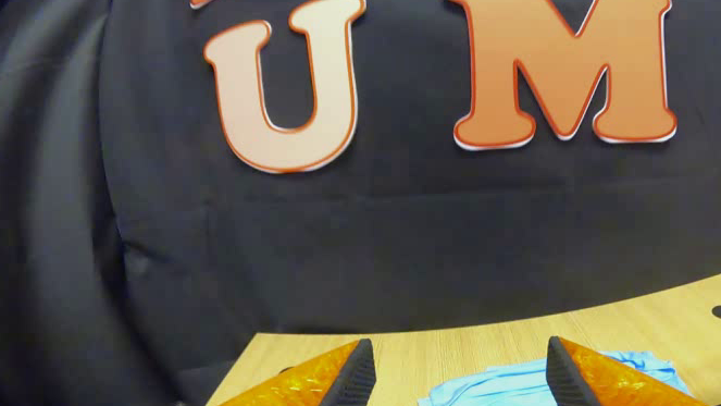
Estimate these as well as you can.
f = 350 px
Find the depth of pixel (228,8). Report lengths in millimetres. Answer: 445 millimetres
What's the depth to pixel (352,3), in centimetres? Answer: 40.8 centimetres
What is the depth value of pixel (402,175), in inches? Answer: 19.8 inches
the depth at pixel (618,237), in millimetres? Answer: 472 millimetres
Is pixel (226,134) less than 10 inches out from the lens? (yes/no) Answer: No
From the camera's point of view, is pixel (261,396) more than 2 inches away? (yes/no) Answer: Yes
